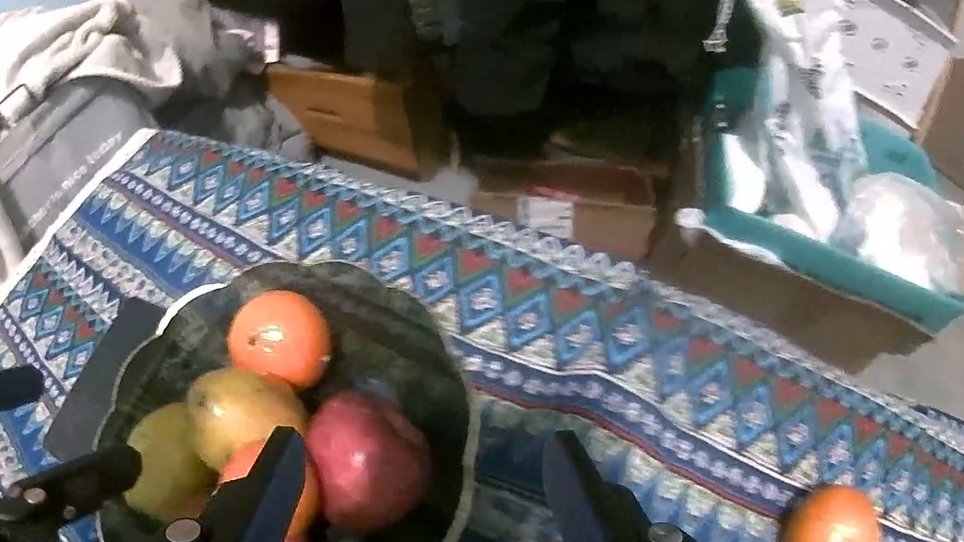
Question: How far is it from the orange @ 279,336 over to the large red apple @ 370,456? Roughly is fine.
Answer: ~10 cm

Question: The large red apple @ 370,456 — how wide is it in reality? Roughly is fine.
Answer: ~6 cm

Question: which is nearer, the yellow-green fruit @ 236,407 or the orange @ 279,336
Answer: the yellow-green fruit

